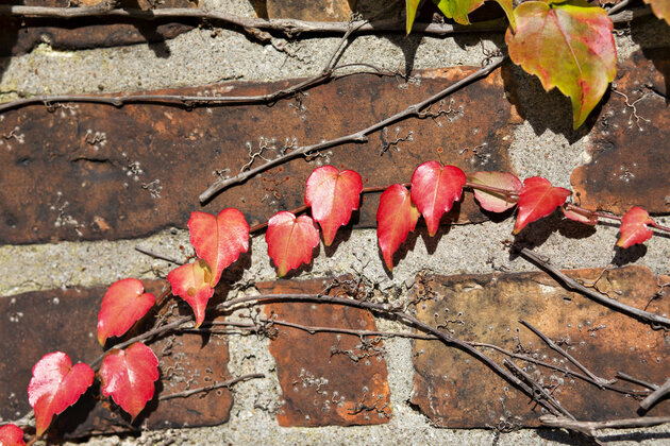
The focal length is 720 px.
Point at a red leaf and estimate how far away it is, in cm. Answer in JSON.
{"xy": [395, 221], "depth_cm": 32.5}
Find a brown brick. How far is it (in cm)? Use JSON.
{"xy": [327, 362], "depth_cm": 34.0}
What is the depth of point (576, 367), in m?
0.326
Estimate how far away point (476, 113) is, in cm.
32.7
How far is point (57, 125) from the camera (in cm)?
34.5
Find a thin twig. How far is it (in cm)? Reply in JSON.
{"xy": [352, 136], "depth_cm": 33.2}
